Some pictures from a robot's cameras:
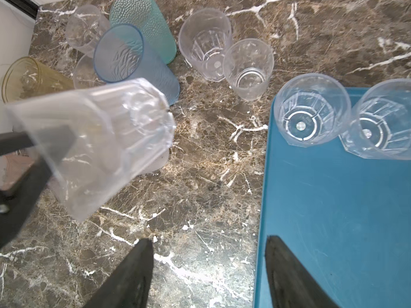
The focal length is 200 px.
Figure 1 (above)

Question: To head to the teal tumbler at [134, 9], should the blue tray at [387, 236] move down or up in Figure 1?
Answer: up

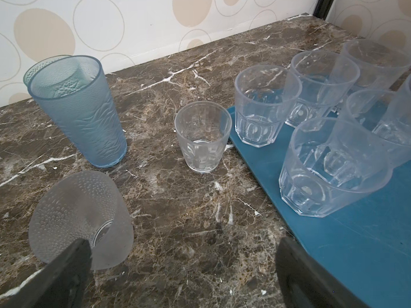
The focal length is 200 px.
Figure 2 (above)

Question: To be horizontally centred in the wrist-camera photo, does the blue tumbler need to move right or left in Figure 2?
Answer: right

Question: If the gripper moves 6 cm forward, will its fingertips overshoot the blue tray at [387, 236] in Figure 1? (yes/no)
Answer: no

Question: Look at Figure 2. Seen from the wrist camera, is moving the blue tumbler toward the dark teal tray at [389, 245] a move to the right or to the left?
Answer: right

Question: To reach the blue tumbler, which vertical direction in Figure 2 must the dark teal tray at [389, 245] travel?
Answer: up

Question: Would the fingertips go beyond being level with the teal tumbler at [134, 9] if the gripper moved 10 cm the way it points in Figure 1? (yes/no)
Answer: no

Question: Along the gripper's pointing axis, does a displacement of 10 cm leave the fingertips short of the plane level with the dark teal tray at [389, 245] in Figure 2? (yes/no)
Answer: no

